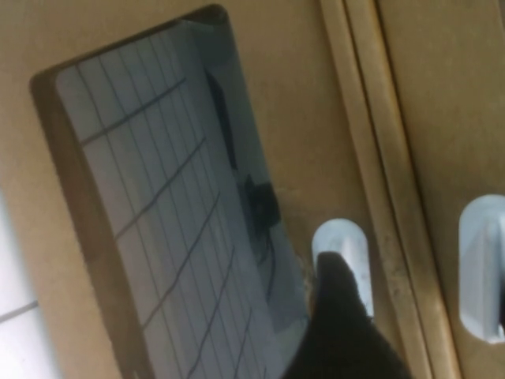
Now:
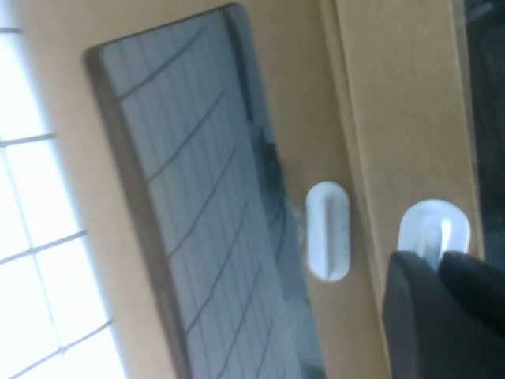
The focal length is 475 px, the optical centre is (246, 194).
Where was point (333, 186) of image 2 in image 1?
[346, 224]
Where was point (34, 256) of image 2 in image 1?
out of view
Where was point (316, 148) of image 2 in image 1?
[320, 176]
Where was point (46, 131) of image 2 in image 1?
out of view
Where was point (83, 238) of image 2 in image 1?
[37, 310]
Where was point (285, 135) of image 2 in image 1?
[280, 163]
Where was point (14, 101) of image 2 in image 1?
out of view
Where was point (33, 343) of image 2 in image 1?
out of view
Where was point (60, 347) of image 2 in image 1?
out of view
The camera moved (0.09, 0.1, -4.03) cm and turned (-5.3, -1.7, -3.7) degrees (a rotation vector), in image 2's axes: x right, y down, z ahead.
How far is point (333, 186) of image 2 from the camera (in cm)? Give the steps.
Same point in image 1: (346, 224)
Lens distortion: small
Without the rotation = (346, 224) rotated by (5.3, 1.7, 3.7) degrees = (360, 187)
Parallax in x = 360 - 333 = 27 px
Pixels from centre = 360 - 246 = 114 px
Depth = (focal length · move right - pixels from centre · move ahead) / parallax = (475 · 0.09 - 114 · (-4.03)) / 27 = (42.75 - (-459.42)) / 27 = 502.17 / 27 = 18.6 cm
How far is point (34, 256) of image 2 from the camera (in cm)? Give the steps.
Same point in image 1: out of view, so can't triangulate
Depth ≈ 21.9 cm
